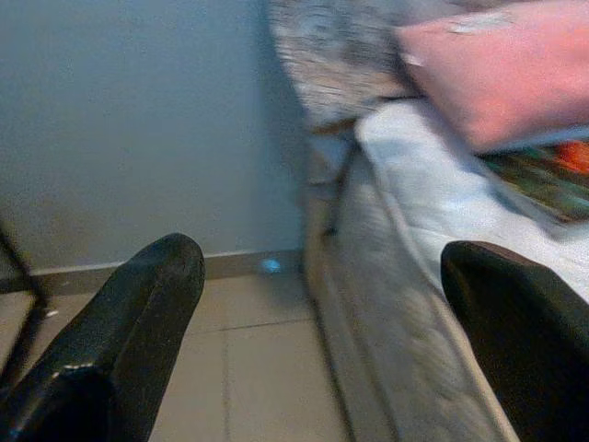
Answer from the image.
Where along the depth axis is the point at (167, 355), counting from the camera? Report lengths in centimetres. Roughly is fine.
Roughly 8cm

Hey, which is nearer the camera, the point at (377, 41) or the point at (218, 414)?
The point at (377, 41)

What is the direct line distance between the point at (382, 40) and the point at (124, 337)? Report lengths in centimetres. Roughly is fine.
Roughly 64cm

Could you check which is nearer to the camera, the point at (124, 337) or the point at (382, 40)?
The point at (124, 337)

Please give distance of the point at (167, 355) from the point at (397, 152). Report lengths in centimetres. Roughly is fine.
Roughly 47cm

